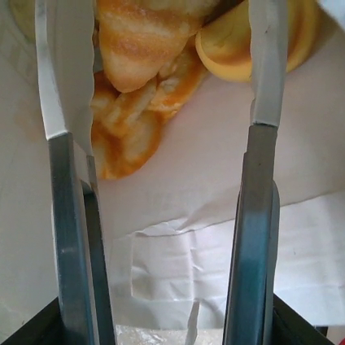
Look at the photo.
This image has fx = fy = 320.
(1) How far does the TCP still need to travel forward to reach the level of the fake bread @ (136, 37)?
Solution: About 115 millimeters
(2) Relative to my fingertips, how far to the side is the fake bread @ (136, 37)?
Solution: Left by 16 millimeters
